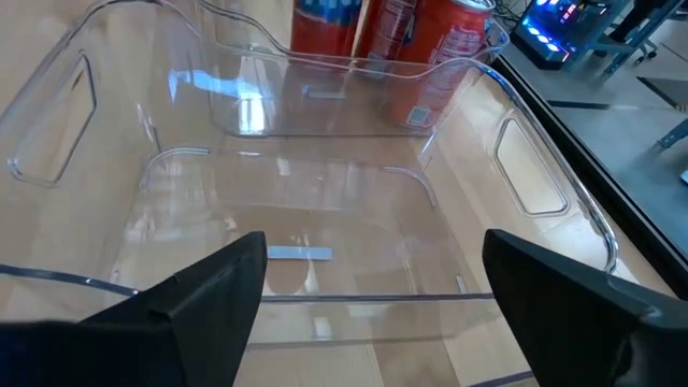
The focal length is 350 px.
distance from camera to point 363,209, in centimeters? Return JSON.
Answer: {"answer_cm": 28.2}
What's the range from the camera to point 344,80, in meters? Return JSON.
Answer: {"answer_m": 0.266}
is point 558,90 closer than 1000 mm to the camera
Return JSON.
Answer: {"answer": false}
